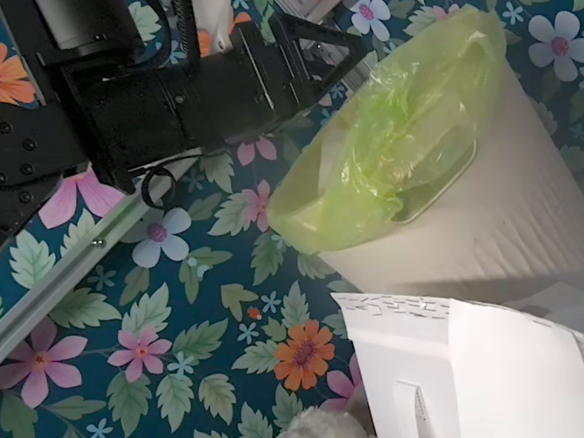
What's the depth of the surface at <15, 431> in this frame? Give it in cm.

69.6 cm, roughly.

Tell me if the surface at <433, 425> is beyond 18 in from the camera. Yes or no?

No.

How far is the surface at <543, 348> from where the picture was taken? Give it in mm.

Roughly 203 mm.

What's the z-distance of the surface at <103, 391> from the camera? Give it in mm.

Around 732 mm.

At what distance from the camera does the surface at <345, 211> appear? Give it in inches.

The surface at <345, 211> sits about 15.1 in away.

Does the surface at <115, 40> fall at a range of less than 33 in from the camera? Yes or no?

Yes.

